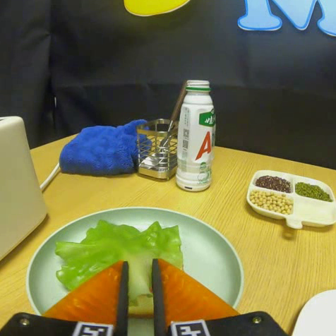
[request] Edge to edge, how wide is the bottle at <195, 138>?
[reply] 0.058 meters
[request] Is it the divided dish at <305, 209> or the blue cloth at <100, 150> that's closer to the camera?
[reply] the divided dish
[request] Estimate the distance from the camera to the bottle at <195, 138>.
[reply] 0.343 meters
